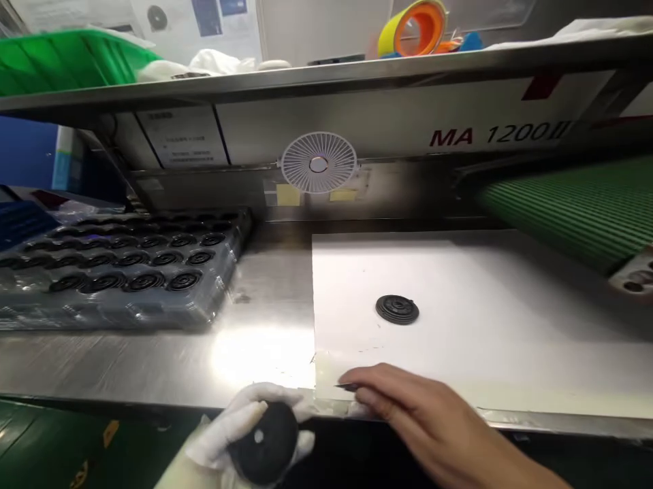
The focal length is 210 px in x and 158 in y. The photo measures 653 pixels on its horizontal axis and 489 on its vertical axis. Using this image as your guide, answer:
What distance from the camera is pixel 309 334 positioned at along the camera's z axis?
1.085 ft

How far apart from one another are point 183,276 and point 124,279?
0.366 ft

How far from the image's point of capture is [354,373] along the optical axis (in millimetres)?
211

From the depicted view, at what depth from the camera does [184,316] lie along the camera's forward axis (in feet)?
0.981

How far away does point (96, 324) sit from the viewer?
295 mm

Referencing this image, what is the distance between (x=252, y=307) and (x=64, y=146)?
633mm

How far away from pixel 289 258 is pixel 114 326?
1.177 feet

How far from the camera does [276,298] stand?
0.395 m

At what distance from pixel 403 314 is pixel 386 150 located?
53.3cm

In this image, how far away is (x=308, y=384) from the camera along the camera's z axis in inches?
10.64

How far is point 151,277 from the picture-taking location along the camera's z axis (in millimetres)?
342

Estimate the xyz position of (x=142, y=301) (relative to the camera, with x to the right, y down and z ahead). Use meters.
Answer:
(-0.276, 0.115, 0.278)

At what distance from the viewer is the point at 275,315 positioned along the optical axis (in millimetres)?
360

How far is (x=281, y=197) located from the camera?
0.607 m

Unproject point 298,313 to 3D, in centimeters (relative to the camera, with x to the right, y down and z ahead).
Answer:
(-5.0, 15.7, 36.5)

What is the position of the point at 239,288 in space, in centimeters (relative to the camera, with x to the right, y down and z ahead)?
(-17.7, 11.9, 41.0)

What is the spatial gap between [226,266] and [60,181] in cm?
48.0
